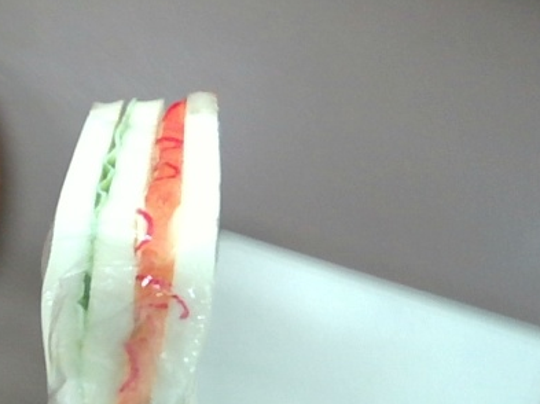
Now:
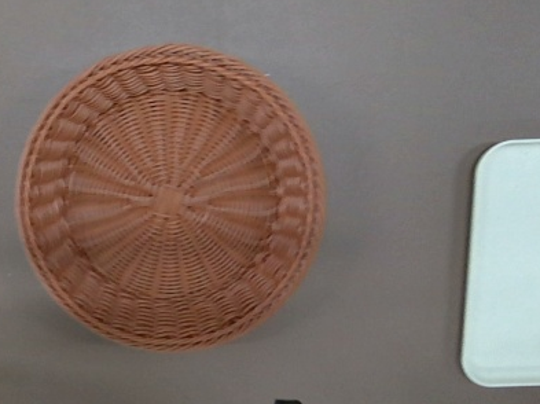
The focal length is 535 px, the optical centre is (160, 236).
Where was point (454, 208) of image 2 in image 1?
hidden
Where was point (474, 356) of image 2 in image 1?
out of view
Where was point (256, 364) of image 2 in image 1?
out of view
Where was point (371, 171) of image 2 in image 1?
hidden
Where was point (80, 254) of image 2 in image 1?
out of view
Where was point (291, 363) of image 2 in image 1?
out of view
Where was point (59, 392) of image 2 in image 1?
out of view
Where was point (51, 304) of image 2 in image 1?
out of view
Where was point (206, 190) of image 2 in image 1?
out of view
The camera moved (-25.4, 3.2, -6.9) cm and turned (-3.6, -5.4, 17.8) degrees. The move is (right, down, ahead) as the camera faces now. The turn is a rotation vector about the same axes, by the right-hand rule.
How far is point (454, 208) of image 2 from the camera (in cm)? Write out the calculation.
In image 1: hidden, so can't triangulate
Estimated depth: about 55.4 cm
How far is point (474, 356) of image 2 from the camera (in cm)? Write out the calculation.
In image 1: out of view, so can't triangulate
Estimated depth: about 58.3 cm
